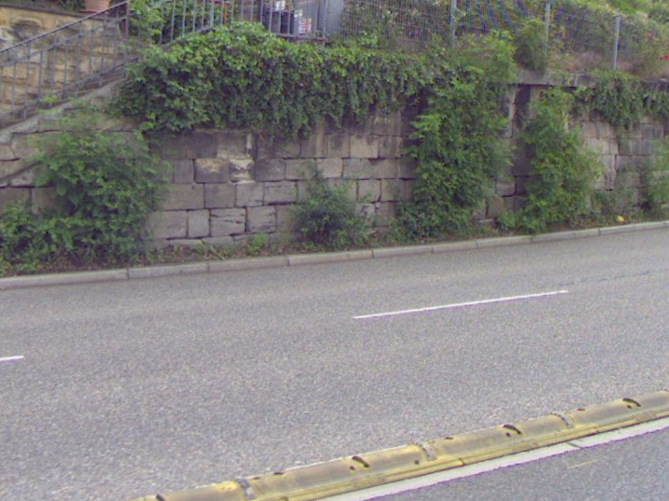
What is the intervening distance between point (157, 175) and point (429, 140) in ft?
14.5

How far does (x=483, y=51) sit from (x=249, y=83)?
5.05m

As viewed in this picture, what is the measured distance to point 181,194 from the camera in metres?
11.2

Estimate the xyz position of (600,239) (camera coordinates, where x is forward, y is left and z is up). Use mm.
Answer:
(14916, -4065, 207)

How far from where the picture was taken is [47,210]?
10.0 m

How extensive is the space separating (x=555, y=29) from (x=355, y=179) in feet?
20.4

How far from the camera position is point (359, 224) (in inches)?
501

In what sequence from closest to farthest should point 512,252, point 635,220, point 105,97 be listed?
point 105,97, point 512,252, point 635,220

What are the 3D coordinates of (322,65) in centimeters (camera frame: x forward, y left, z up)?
(1220, 16, 237)

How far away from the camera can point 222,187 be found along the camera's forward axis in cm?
1158

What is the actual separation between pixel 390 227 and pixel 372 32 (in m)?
2.69

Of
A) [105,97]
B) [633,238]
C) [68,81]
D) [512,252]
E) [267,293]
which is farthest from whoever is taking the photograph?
[633,238]

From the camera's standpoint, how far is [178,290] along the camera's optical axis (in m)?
9.31

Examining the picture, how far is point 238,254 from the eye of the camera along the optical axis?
11.3m

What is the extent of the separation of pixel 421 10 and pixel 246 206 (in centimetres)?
472

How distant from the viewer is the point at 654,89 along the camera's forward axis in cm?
1886

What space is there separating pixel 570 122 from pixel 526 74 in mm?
1105

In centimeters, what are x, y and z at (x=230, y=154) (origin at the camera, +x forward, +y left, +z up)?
(1159, 133, 116)

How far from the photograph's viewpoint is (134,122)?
10362mm

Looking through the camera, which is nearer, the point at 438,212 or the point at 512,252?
the point at 512,252

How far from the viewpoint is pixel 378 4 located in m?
12.9

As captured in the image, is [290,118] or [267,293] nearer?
[267,293]

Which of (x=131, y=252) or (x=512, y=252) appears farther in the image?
(x=512, y=252)
